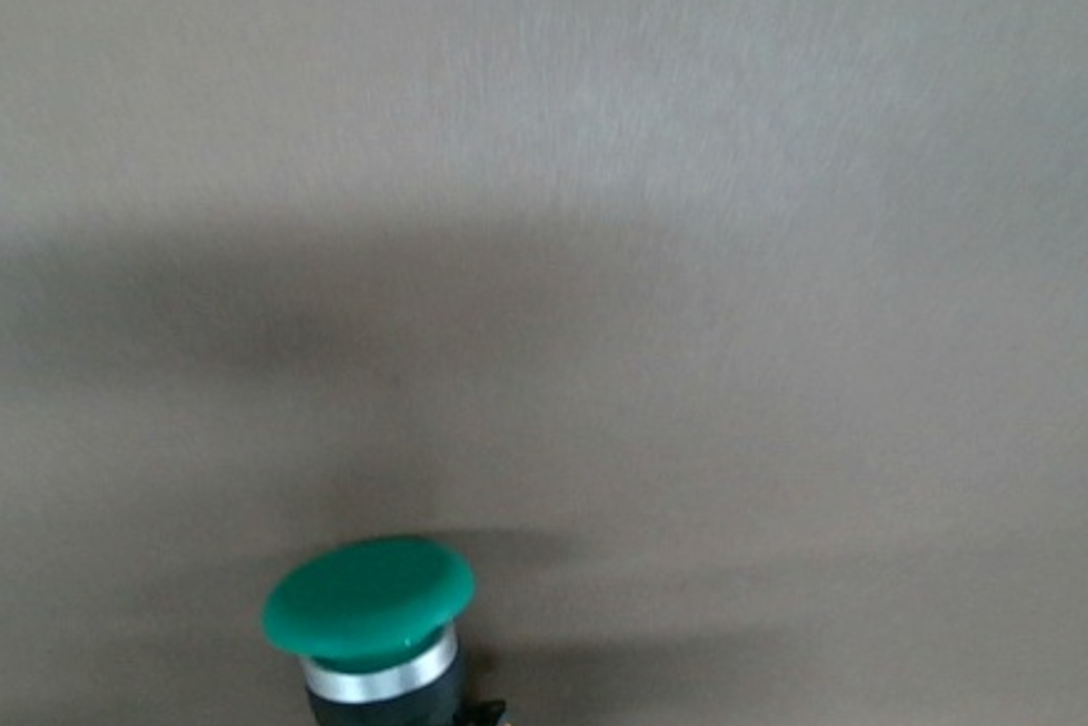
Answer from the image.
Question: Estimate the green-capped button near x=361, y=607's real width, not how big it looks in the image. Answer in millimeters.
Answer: 38

